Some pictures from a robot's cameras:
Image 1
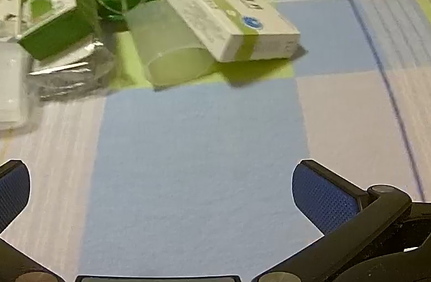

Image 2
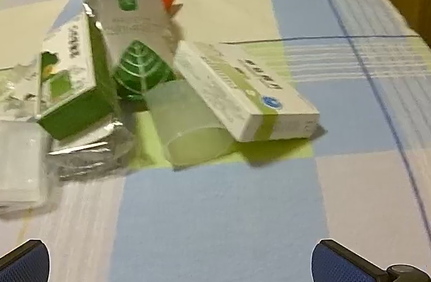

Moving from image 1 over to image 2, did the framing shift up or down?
up
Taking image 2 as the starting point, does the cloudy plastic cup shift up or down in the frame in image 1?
up
